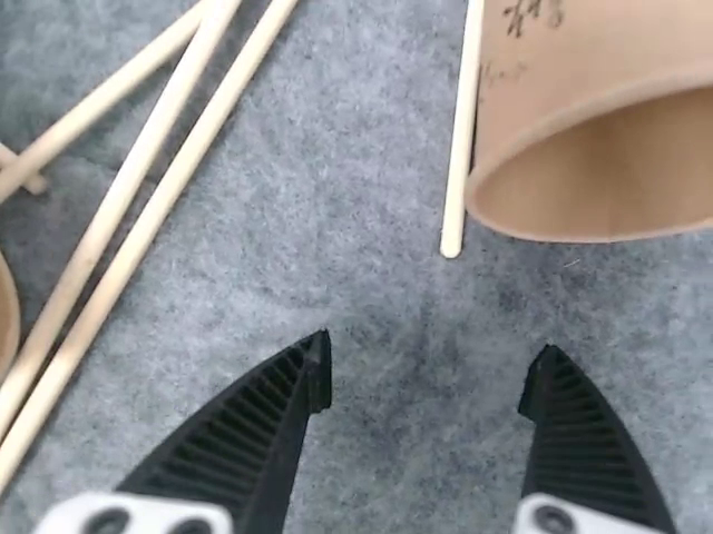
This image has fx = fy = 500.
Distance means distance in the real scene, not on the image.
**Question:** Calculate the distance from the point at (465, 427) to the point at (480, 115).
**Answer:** 0.082 metres

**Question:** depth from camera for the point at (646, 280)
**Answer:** 0.143 metres

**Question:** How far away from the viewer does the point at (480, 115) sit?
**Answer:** 0.108 metres

